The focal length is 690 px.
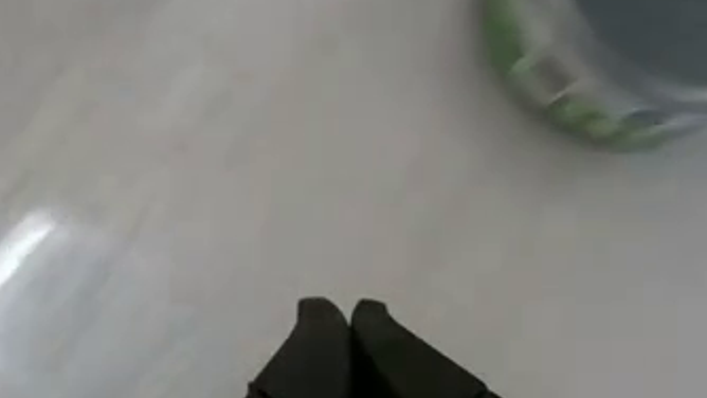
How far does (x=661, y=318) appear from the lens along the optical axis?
0.197m

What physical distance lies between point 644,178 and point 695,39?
0.042 meters

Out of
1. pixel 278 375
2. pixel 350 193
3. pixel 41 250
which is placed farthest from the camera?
pixel 350 193

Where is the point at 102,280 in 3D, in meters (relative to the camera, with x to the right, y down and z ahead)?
(-0.062, 0.020, 0.162)

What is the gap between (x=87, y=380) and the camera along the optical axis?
0.510ft

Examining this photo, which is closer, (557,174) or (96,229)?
(96,229)

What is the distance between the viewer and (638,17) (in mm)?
180

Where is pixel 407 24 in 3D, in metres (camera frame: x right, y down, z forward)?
(0.015, -0.050, 0.199)

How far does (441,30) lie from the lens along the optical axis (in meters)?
0.201

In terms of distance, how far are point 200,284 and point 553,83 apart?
108 millimetres

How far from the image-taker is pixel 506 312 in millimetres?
186

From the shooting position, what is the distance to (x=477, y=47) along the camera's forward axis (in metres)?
0.203

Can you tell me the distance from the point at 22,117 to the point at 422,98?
107mm

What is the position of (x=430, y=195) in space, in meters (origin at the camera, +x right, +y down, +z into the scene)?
(0.020, -0.001, 0.189)

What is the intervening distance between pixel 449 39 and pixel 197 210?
8.8cm

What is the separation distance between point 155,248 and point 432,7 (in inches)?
4.13

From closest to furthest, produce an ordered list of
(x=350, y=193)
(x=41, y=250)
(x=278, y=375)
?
(x=278, y=375) → (x=41, y=250) → (x=350, y=193)

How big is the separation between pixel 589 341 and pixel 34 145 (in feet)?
0.506

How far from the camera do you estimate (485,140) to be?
0.197m

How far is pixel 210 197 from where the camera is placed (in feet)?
0.569

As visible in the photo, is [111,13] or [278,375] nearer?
[278,375]

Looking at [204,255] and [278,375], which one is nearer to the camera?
[278,375]

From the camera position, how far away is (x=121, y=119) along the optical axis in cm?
17.2
